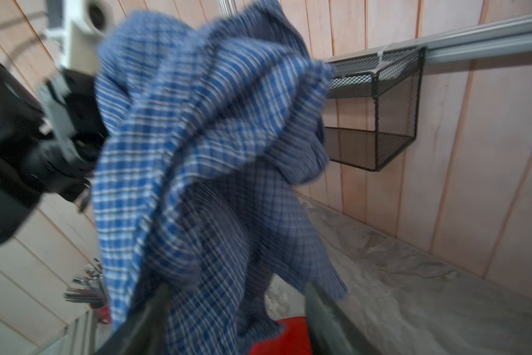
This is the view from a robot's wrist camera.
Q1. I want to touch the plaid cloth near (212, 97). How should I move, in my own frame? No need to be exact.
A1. 8 mm to the left / 78 mm up / 23 mm forward

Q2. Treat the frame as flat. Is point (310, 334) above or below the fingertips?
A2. below

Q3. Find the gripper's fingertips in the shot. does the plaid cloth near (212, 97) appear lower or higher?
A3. higher

